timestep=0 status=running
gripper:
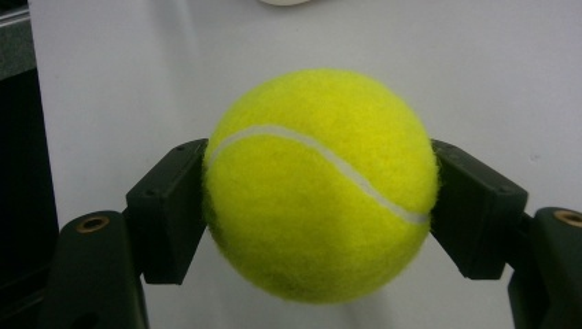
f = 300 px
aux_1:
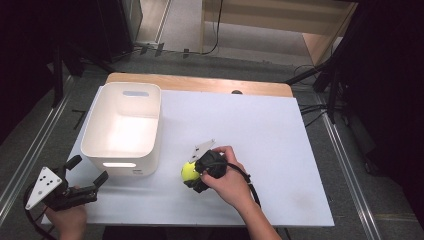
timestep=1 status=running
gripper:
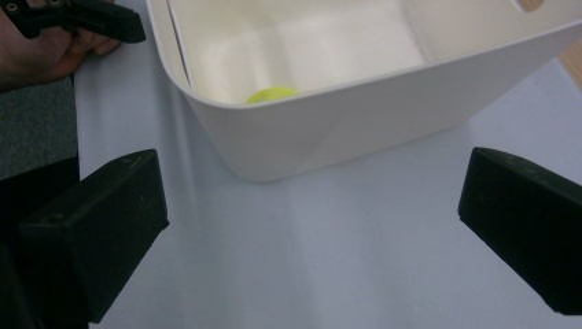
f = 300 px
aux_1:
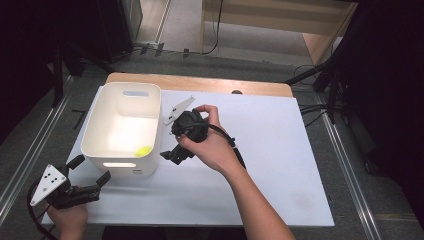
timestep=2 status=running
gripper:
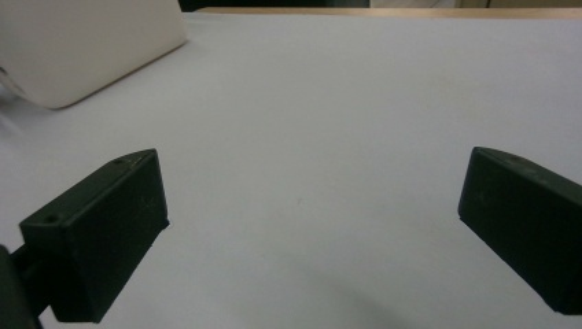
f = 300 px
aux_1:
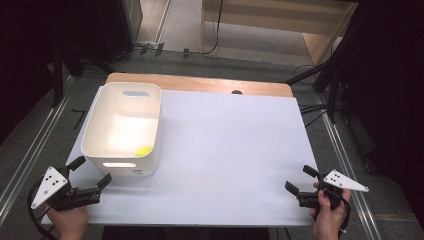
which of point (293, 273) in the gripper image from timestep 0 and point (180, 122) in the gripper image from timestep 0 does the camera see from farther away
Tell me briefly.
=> That would be point (180, 122) in the gripper image from timestep 0.
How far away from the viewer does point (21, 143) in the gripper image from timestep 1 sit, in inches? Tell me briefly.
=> It's 39.4 inches away.
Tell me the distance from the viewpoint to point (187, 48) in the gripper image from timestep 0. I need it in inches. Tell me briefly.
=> Estimated at 7.1 inches.
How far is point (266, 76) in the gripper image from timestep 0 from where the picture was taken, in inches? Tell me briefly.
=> 6.8 inches from the camera.
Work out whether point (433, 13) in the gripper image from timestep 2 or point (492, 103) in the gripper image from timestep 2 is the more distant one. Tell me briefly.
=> Probably point (433, 13) in the gripper image from timestep 2.
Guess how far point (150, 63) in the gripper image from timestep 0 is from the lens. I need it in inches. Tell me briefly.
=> Close to 7.0 inches.
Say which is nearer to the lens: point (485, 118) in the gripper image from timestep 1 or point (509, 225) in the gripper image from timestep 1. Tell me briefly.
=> Point (509, 225) in the gripper image from timestep 1 is closest.
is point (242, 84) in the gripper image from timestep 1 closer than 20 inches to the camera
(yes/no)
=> yes
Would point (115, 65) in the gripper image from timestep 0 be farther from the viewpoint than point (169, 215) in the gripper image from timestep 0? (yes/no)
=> yes
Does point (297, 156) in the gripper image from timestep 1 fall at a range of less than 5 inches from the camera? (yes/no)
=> no
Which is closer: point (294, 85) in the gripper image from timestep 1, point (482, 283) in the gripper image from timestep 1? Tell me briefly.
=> Point (482, 283) in the gripper image from timestep 1, I think.
